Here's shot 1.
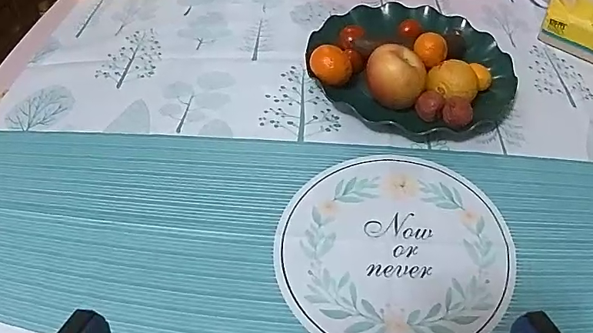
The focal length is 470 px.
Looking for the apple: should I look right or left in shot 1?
right
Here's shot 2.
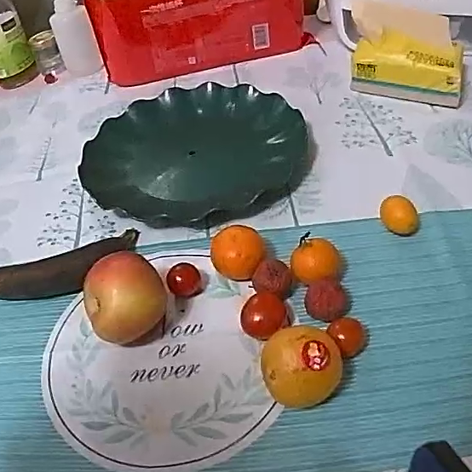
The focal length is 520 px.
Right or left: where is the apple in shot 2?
left
